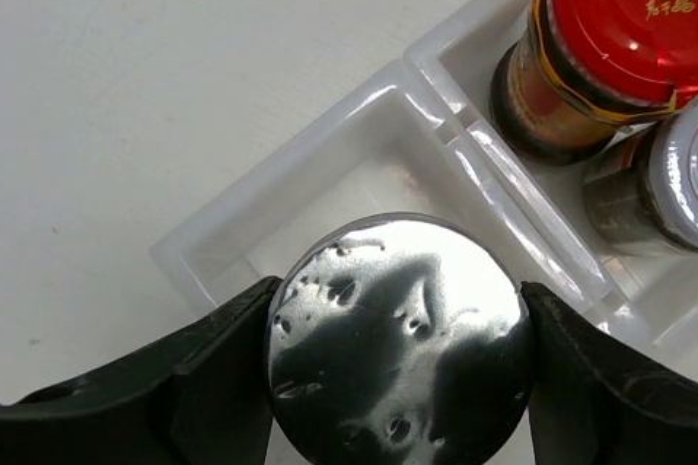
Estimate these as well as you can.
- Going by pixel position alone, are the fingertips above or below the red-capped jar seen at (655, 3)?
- below
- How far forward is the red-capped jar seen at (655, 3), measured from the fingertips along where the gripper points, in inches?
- 2.7 inches
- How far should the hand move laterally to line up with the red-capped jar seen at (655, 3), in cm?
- 6.9 centimetres to the right
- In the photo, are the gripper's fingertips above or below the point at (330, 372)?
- above
